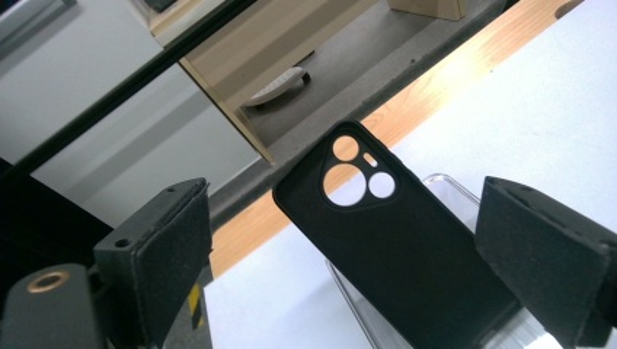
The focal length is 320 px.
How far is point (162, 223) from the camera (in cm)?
6.9
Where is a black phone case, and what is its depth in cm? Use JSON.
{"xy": [395, 242], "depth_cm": 20.9}
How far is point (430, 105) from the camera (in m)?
0.396
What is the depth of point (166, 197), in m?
0.082
